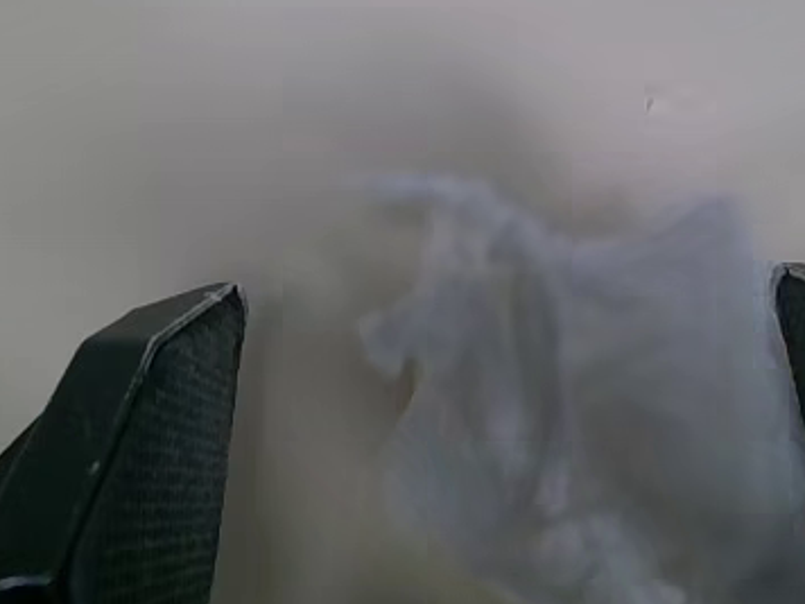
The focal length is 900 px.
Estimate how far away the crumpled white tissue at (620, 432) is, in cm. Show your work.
Real span ≈ 4.5 cm
Edges: (393, 495), (790, 386)
Span in pixels = √((790 − 393)² + (495 − 386)²) = 412 px
Depth = focal length × real span ÷ span in pixels = 900 × 4.5 ÷ 412 = 9.8 cm
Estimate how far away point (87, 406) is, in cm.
6.8
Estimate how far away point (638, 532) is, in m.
0.092
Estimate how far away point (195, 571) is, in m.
0.079
